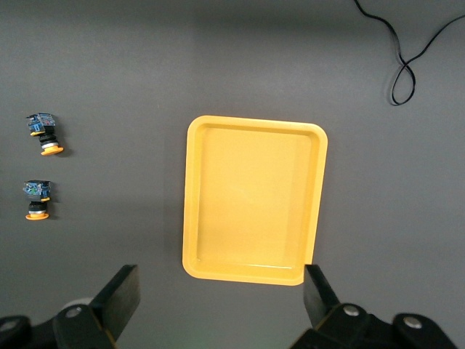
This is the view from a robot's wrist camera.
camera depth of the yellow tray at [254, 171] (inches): 22
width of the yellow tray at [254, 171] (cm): 26
